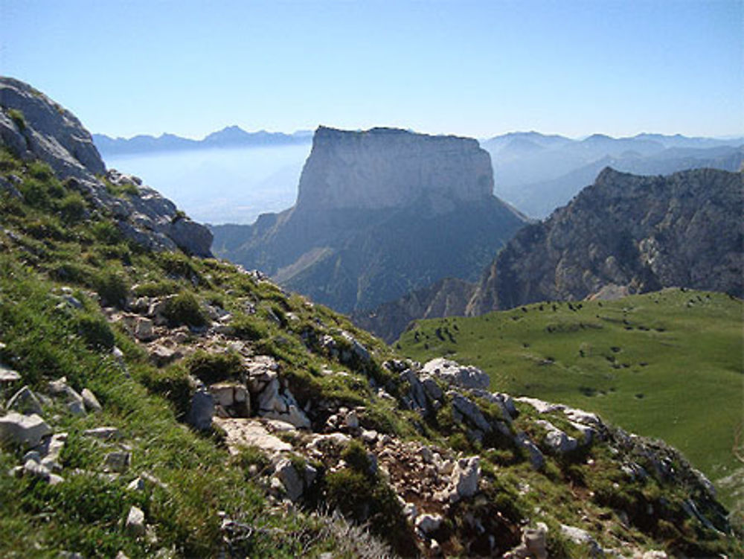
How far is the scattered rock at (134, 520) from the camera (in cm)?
530.5
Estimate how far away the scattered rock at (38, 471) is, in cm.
516.0
